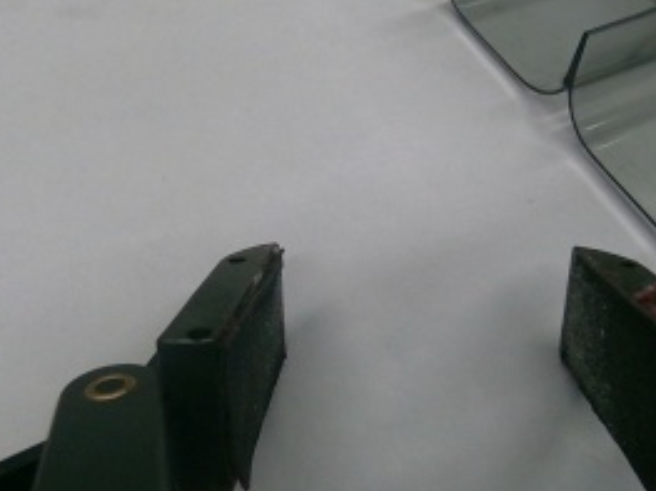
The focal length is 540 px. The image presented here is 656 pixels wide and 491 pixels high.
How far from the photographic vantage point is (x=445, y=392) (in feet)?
0.338

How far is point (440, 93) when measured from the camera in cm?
14.5

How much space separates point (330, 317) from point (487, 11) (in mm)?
108

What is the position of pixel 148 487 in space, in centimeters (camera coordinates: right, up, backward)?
(-1.6, -2.2, -4.9)

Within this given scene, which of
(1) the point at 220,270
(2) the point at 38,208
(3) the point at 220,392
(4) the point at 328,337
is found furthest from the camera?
(2) the point at 38,208

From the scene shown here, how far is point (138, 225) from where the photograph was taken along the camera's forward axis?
0.422 ft

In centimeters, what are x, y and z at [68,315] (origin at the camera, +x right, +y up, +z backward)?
(-5.4, -1.5, -11.8)

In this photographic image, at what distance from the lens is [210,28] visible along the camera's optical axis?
0.165 metres

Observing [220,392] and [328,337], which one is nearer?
[220,392]

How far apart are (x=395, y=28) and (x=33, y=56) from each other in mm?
104

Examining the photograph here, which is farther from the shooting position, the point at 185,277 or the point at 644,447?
the point at 185,277

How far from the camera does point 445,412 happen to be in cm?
10.1

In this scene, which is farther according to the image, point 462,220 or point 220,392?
point 462,220

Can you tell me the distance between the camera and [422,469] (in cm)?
9.6

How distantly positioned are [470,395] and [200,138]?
0.091m

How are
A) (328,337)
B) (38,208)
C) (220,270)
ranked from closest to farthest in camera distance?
(220,270)
(328,337)
(38,208)

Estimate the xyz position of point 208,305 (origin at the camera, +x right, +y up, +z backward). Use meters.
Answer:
(-0.016, -0.008, -0.074)

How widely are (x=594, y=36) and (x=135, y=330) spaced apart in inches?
4.56

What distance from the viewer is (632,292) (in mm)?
74

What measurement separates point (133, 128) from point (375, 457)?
0.102 metres

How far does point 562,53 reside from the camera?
0.149m

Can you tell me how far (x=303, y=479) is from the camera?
0.317ft

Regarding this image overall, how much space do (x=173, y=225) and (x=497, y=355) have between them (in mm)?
77
